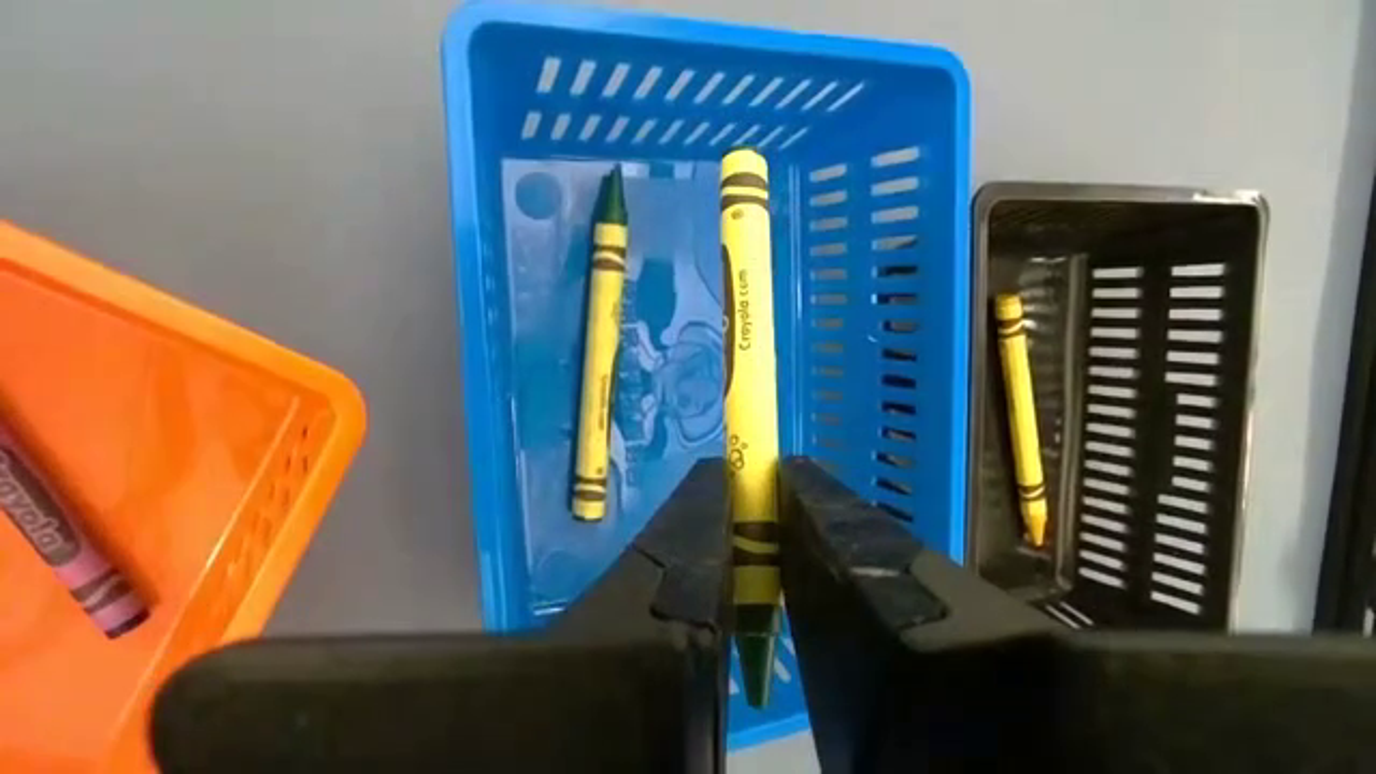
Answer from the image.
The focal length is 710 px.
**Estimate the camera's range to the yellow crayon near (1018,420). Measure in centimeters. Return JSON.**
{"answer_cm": 24.0}

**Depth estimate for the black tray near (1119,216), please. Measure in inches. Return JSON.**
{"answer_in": 7.9}

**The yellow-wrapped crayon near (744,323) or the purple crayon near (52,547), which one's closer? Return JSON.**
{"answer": "yellow-wrapped crayon"}

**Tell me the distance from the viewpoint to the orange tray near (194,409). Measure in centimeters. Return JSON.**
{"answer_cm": 15.7}

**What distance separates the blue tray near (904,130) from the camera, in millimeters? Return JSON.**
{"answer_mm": 168}

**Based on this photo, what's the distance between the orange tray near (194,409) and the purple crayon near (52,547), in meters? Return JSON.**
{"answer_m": 0.037}

